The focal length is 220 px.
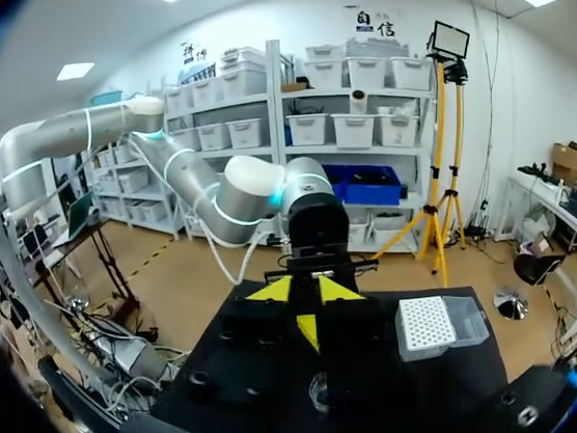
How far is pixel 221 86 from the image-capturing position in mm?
1579

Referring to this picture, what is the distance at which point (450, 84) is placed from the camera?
1312 mm

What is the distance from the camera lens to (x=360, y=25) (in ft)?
4.442

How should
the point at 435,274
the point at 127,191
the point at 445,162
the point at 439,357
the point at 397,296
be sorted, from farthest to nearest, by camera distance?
the point at 127,191, the point at 445,162, the point at 435,274, the point at 397,296, the point at 439,357

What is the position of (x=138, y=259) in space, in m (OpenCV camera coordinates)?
(-1.709, 0.514, 2.036)

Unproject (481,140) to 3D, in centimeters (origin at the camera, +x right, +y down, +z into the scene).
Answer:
(189.7, -71.3, 144.0)

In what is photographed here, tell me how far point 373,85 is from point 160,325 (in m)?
2.292

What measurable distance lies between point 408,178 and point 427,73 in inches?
41.85

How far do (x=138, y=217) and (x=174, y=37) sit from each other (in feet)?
8.180

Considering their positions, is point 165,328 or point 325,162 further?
point 325,162

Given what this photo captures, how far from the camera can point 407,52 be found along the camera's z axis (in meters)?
1.336

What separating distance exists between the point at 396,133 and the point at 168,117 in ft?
6.696

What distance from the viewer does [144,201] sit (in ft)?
8.611

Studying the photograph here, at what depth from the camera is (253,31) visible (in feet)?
5.337

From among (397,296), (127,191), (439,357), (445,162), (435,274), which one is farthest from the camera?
(127,191)

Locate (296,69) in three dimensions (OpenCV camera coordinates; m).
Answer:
(0.048, -1.374, 1.720)

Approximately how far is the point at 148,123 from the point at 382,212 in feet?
6.445

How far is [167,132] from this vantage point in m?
1.825

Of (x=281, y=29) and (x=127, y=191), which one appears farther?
(x=127, y=191)

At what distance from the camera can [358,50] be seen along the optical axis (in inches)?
58.03

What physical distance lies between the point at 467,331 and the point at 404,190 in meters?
1.415

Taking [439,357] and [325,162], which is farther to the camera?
[325,162]

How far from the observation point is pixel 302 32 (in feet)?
5.029
